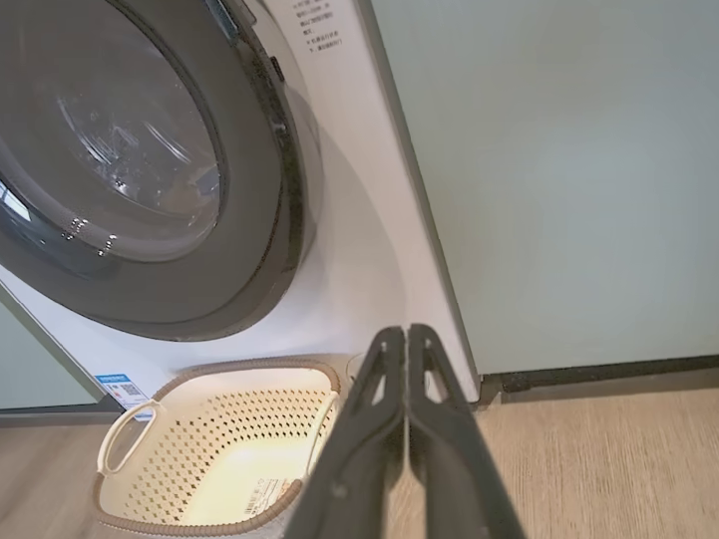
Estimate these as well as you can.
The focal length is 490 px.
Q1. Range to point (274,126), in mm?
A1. Roughly 402 millimetres from the viewpoint.

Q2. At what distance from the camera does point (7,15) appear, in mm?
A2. 470 millimetres from the camera.

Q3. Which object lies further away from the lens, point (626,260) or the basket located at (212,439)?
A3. That would be the basket located at (212,439).

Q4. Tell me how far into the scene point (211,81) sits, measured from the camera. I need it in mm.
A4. Approximately 403 millimetres.

